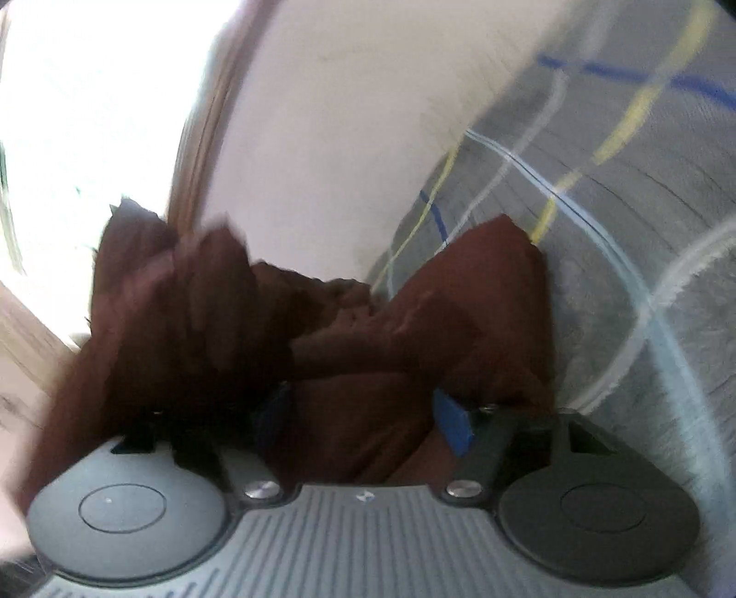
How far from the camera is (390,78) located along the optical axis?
425 millimetres

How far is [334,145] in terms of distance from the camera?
20.01 inches

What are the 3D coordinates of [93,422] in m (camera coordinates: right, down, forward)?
(-0.076, 0.029, 0.066)

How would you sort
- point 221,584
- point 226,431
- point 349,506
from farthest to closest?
point 226,431 > point 349,506 > point 221,584

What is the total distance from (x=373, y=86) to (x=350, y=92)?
37 mm

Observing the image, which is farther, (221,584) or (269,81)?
(269,81)

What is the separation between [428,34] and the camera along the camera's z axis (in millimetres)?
369

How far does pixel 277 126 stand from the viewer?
1.604ft

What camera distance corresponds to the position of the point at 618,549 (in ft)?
0.118

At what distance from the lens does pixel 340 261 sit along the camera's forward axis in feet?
2.161

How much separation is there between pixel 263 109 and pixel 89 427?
556mm

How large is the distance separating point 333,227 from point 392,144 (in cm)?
19.1

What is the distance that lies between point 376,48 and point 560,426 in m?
0.533

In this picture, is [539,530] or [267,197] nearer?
[539,530]

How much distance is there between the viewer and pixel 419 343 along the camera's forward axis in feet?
0.322

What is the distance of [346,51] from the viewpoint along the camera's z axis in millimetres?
399

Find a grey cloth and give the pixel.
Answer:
[620, 229]

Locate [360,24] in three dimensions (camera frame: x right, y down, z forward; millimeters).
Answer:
(-19, -430, 366)
